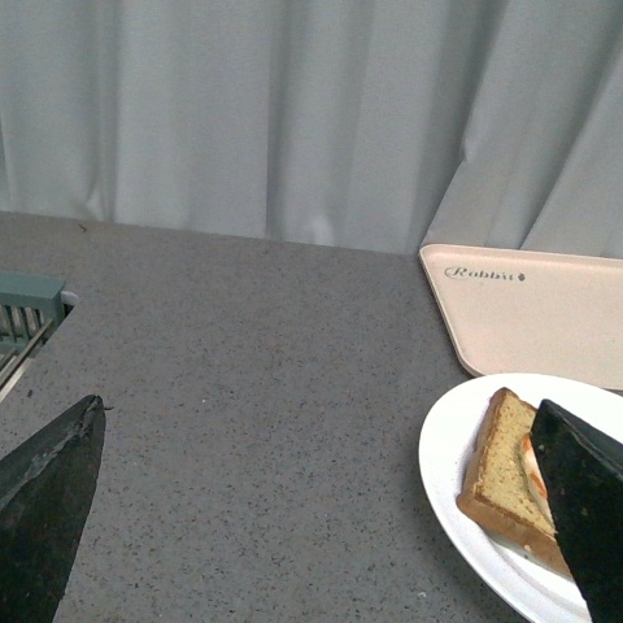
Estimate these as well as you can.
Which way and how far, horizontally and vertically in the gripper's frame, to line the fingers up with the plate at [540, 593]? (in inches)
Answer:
5.6 inches to the right, then 8.2 inches down
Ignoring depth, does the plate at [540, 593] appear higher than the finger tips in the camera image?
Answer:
no
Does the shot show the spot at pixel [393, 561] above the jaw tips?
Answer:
no
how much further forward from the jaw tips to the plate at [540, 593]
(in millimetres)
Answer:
about 91 millimetres
